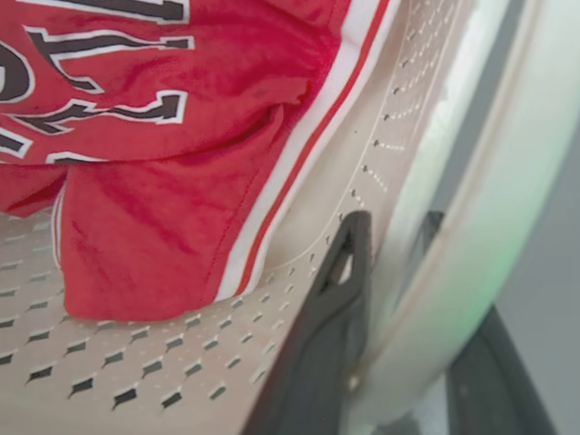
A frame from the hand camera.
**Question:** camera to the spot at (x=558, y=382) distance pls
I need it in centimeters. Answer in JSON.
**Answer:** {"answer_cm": 37.9}

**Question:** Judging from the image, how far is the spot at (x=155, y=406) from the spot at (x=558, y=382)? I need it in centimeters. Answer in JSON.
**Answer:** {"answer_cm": 35.8}

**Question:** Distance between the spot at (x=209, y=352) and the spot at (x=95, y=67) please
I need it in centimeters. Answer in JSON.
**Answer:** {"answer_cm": 11.5}

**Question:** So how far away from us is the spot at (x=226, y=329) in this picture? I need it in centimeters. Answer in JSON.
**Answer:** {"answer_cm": 19.5}

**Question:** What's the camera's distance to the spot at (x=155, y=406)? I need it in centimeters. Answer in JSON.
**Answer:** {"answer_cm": 16.7}

